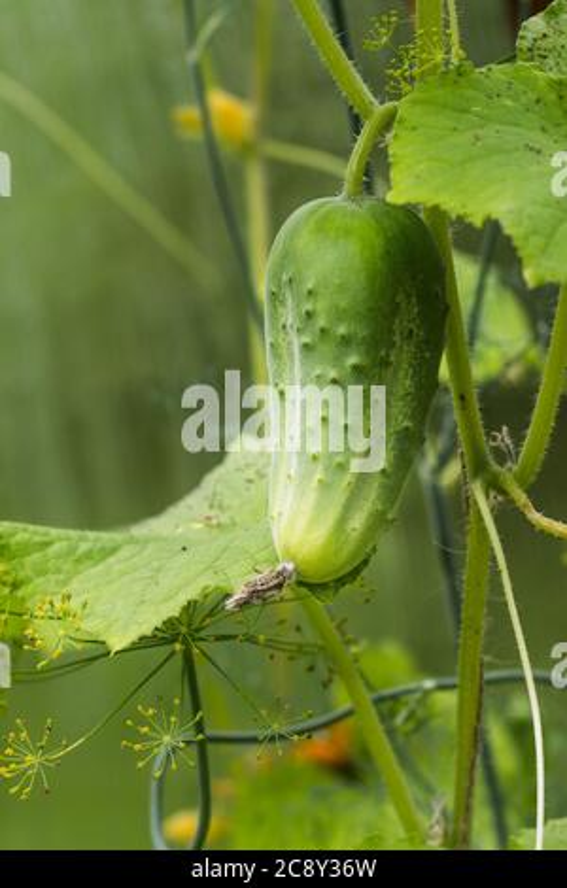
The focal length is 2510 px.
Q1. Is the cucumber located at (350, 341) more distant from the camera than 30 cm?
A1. yes

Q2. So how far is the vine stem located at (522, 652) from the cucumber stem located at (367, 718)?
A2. 11 cm

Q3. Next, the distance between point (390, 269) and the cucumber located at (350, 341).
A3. 2 cm

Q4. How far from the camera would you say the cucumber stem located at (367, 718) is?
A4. 77 cm

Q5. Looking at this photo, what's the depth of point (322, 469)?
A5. 67 cm

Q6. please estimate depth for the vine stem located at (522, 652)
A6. 67 cm

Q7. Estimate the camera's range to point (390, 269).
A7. 67 cm

